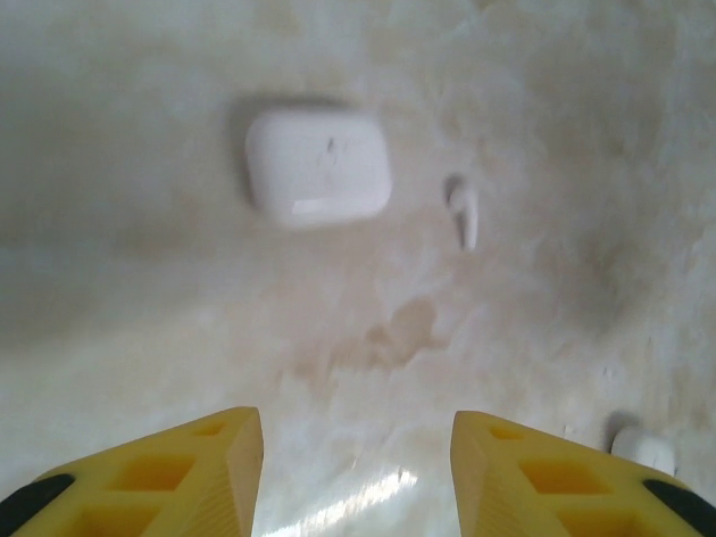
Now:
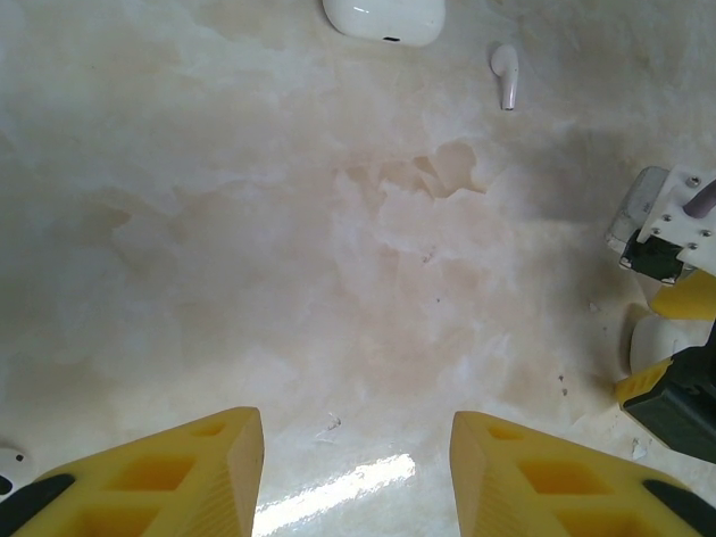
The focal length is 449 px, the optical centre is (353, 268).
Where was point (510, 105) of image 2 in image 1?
[472, 242]
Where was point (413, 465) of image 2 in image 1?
out of view
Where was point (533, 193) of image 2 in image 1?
[500, 329]
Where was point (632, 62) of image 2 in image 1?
[604, 151]
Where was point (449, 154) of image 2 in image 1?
[406, 315]
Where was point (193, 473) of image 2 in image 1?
on the gripper
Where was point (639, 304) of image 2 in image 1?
[621, 410]
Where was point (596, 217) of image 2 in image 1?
[569, 333]
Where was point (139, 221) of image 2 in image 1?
hidden
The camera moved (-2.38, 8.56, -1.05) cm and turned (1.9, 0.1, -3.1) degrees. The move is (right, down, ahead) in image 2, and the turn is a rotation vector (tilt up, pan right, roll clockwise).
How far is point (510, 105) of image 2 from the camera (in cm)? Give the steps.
Same point in image 1: (472, 242)
Lens distortion: small
Without the rotation = (472, 242) rotated by (-1.9, -0.1, 3.1) degrees = (472, 263)
Shift in y = 263 − 105 = 158 px
Pixels from centre = 263 − 268 = -5 px
Depth = (focal length × move down − pixels from centre × move ahead) / shift = (449 × 8.56 − (-5) × (-1.05)) / 158 = (3843.44 − 5.25) / 158 = 3838.19 / 158 = 24.3 cm
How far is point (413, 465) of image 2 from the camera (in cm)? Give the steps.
Same point in image 1: out of view, so can't triangulate
Depth by eye ≈ 19.3 cm
